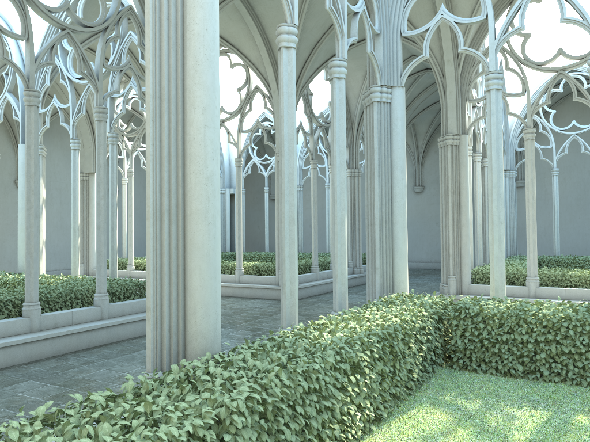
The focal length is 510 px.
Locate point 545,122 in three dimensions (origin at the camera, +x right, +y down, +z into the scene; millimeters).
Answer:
(9144, -3609, 18663)

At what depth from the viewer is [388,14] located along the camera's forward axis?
7.84m

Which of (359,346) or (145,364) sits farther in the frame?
(145,364)

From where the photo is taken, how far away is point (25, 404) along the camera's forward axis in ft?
18.0

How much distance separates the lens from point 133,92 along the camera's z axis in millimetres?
20496

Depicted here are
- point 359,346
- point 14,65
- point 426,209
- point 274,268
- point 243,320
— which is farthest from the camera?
point 426,209

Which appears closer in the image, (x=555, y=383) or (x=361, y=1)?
(x=555, y=383)

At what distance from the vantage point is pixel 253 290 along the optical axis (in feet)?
47.4

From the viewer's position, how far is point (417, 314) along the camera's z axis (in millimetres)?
5725

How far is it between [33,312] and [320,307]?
6.67m

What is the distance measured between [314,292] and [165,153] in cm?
1148

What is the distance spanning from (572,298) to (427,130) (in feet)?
49.1

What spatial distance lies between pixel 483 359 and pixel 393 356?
181 cm

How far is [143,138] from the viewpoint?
86.9 ft

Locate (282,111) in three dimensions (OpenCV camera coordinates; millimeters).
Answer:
(-139, -1176, 5475)

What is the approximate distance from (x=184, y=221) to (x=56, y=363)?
469 centimetres

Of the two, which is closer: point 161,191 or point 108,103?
point 161,191

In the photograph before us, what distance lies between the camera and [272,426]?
3188mm

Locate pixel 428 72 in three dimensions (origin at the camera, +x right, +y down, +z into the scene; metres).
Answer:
(4.92, -5.45, 18.77)

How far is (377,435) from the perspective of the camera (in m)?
4.40

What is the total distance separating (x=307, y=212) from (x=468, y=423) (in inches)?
943

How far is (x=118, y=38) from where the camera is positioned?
31.0 ft

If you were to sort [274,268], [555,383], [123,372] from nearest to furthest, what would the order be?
[555,383], [123,372], [274,268]
